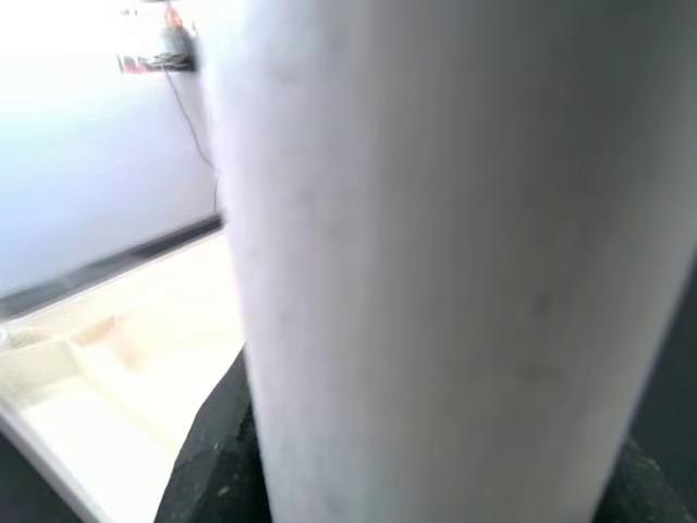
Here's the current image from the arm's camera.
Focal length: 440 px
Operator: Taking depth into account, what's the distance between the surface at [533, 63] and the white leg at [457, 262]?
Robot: 1.8 centimetres
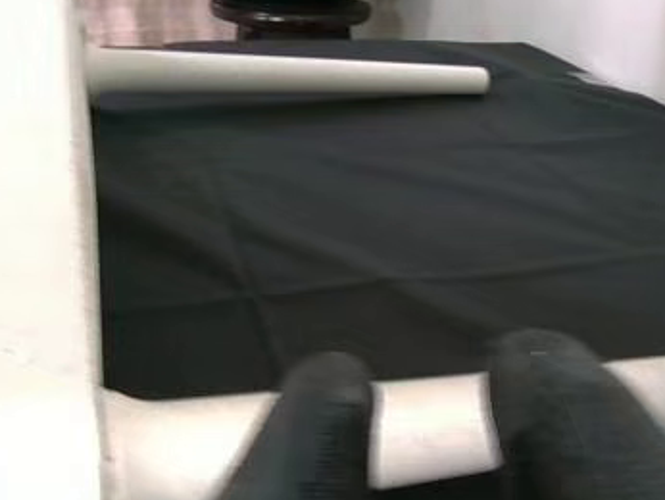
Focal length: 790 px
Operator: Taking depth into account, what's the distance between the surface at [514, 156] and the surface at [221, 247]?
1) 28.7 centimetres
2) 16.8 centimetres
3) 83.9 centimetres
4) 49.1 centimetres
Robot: 1)
